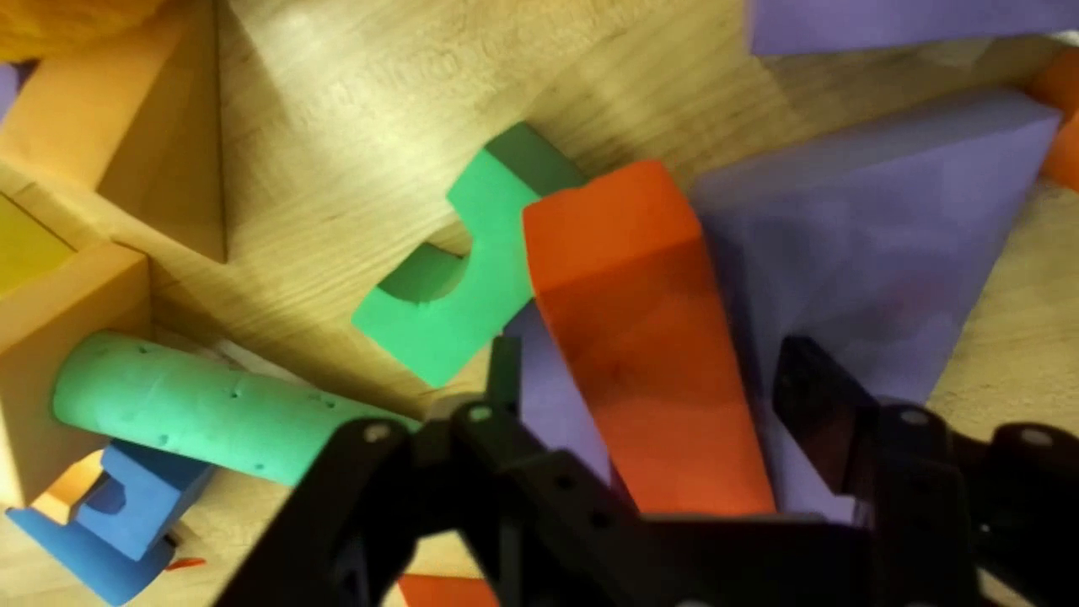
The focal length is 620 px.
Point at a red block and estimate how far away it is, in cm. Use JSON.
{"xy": [637, 286], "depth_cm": 12.7}
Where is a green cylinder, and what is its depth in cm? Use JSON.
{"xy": [202, 405], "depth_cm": 22.4}
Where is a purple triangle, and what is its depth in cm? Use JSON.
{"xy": [861, 244], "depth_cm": 13.9}
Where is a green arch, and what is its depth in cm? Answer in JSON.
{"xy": [473, 269], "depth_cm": 16.9}
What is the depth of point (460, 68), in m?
0.183
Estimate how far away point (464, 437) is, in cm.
11.3
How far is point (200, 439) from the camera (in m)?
0.224
